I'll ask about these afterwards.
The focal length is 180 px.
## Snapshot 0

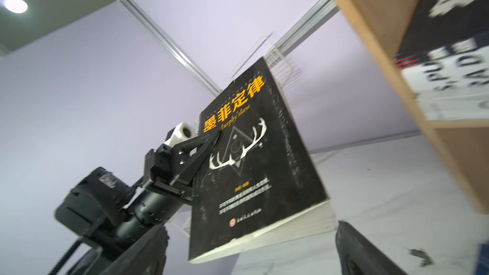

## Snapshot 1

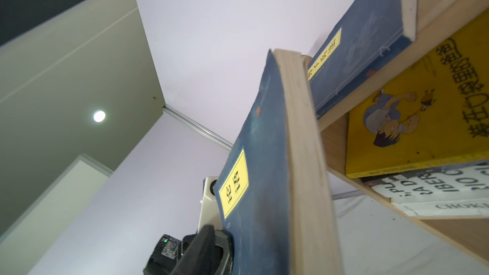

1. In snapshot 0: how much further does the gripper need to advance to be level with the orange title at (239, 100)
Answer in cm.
17.0
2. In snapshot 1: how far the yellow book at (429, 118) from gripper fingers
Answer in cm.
22.4
